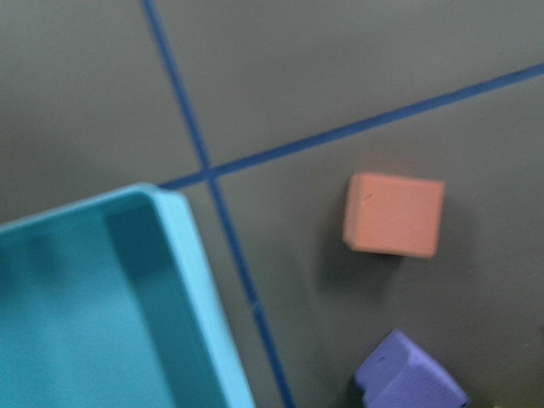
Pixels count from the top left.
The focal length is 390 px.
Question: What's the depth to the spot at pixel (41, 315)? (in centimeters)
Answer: 38.5 centimeters.

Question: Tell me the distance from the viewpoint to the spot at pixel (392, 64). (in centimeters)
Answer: Depth: 35.8 centimeters.

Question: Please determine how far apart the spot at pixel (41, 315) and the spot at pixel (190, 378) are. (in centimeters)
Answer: Around 15.9 centimeters.

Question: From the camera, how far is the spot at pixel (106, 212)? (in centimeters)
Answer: I'd estimate 34.8 centimeters.

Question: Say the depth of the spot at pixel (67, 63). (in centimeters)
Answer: It's roughly 36.6 centimeters from the lens.

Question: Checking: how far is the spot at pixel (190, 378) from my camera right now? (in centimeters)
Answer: 38.7 centimeters, roughly.

